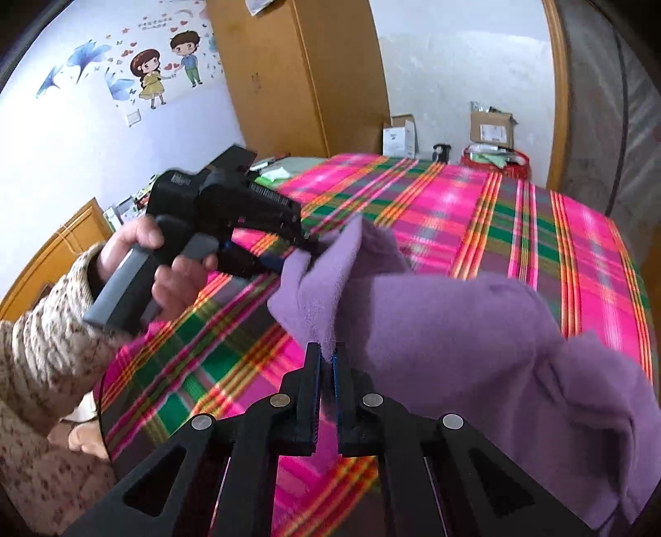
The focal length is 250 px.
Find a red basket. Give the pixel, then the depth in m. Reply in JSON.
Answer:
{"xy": [496, 159], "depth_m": 0.789}

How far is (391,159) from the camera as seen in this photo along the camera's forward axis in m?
0.55

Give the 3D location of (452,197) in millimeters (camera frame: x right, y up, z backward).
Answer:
(203, 143, -372)

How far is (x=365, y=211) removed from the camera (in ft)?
1.25

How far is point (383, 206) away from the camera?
0.38 meters

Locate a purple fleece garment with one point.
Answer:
(455, 331)

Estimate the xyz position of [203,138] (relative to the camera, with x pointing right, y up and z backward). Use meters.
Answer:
(-0.819, 0.946, -1.321)

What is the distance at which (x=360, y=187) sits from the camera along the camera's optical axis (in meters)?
0.45

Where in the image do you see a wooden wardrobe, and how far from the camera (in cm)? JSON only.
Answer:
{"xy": [298, 74], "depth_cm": 84.1}

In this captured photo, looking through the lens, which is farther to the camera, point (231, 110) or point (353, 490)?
point (231, 110)

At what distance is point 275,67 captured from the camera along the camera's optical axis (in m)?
0.87

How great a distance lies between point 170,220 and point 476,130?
1223mm

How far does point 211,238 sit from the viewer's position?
0.652ft

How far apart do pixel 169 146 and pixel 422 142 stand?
1.53m

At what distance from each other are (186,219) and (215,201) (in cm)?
3.0

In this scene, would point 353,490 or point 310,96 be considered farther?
point 310,96

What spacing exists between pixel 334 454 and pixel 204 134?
179.0 cm

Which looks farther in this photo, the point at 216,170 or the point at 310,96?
the point at 310,96

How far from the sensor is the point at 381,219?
0.36m

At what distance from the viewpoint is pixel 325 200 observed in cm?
43.4
